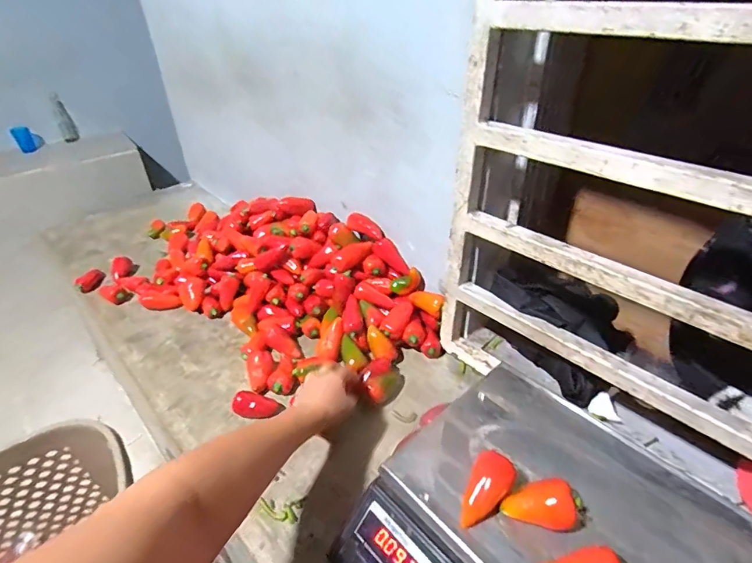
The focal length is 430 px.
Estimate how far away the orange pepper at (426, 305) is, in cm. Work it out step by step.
Opposite edges: (408, 296), (441, 314)
Actual span ≈ 6.5 cm
Span in pixels = √((441 − 408)² + (314 − 296)²) = 38 px
Distance = focal length × actual span / span in pixels = 430 × 6.5 / 38 = 73.6 cm
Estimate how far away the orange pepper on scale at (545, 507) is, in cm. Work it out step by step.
Opposite edges: (502, 501), (580, 524)
Actual span ≈ 7.5 cm
Span in pixels = √((580 − 502)² + (524 − 501)²) = 81 px
Distance = focal length × actual span / span in pixels = 430 × 7.5 / 81 = 39.8 cm
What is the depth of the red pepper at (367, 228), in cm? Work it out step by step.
Opposite edges: (346, 218), (385, 236)
Actual span ≈ 7.9 cm
Span in pixels = √((385 − 346)² + (236 − 218)²) = 43 px
Distance = focal length × actual span / span in pixels = 430 × 7.9 / 43 = 79.0 cm
